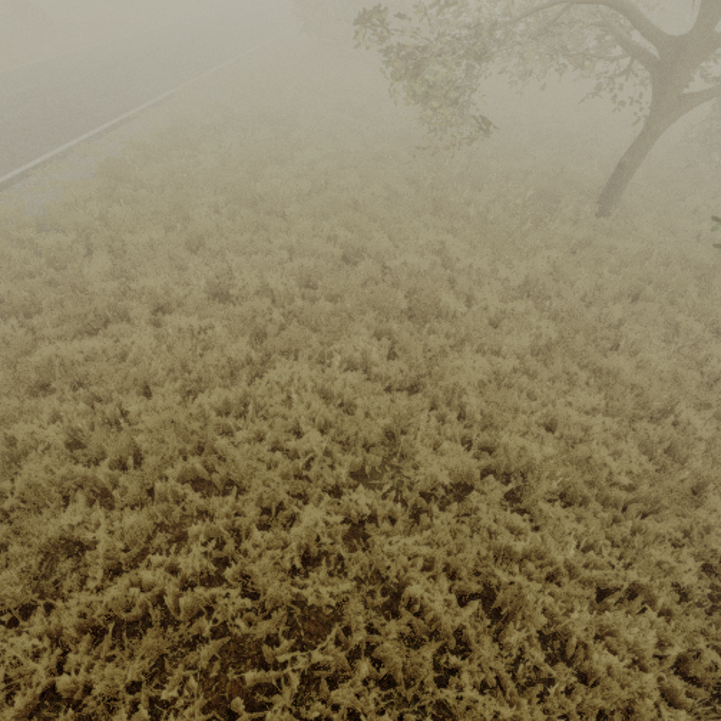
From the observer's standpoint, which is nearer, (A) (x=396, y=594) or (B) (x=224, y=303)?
(A) (x=396, y=594)

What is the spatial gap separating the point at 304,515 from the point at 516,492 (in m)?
2.87

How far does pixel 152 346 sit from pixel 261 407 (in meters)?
1.93

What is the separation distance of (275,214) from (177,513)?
784 centimetres

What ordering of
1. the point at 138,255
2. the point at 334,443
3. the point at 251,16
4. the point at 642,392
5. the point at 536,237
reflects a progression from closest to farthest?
1. the point at 334,443
2. the point at 642,392
3. the point at 138,255
4. the point at 536,237
5. the point at 251,16

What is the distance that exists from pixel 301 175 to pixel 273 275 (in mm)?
5808

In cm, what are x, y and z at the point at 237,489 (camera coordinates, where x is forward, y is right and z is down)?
(566, -156, 161)

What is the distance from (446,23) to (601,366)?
8.58 m

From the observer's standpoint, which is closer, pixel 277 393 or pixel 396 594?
pixel 396 594

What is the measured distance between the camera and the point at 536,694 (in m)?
4.52

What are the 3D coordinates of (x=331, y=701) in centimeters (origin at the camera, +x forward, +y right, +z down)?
(418, -27, 309)

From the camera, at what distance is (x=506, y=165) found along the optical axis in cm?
1375

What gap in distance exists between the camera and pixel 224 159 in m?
12.6

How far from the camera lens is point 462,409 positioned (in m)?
6.96

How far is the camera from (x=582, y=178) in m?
13.0

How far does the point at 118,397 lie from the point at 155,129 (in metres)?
11.1

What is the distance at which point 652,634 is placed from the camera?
184 inches

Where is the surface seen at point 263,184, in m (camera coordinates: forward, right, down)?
(11.74, -2.57, -4.60)

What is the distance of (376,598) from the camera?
16.2ft

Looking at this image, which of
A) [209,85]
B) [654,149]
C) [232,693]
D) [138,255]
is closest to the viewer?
[232,693]

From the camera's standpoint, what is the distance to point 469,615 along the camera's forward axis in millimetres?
4906

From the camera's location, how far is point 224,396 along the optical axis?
6.35 meters

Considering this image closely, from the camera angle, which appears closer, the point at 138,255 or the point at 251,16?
the point at 138,255
